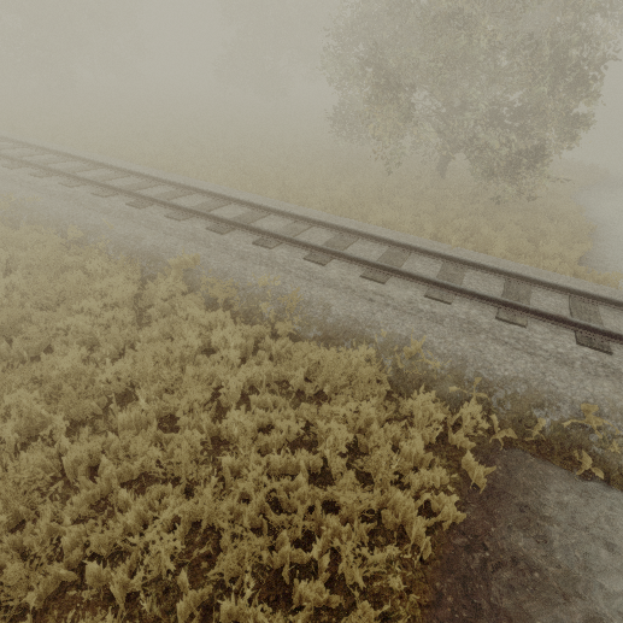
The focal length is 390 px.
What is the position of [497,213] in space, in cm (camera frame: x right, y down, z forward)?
(704, -370, 1403)

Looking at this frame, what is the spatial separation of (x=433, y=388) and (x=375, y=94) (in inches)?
465

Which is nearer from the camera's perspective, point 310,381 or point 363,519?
point 363,519

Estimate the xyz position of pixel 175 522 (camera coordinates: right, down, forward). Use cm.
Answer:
(-147, 229, 440)

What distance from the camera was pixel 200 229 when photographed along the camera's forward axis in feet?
31.8

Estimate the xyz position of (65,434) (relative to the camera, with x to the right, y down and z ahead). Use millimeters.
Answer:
(-3171, 1586, 5287)

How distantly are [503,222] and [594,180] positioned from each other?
1538 cm

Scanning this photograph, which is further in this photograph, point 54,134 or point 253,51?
point 253,51

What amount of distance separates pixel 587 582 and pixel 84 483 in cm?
558

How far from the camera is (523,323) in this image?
694 cm

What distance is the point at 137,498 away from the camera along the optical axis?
13.8ft

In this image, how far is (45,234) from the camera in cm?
930

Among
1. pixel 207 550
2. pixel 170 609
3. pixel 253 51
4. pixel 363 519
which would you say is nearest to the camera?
pixel 170 609

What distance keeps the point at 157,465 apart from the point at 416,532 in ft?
10.4

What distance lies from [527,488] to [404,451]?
1.69 meters

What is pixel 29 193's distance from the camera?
37.3 feet

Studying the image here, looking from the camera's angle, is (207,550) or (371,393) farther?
(371,393)

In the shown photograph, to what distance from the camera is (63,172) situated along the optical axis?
12.2 m

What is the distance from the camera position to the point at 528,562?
13.9 feet

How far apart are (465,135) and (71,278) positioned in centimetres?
1451

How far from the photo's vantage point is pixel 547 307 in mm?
7622

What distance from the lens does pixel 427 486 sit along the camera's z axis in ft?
16.0

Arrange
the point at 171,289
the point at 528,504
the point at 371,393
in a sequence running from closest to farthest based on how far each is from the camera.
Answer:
the point at 528,504, the point at 371,393, the point at 171,289
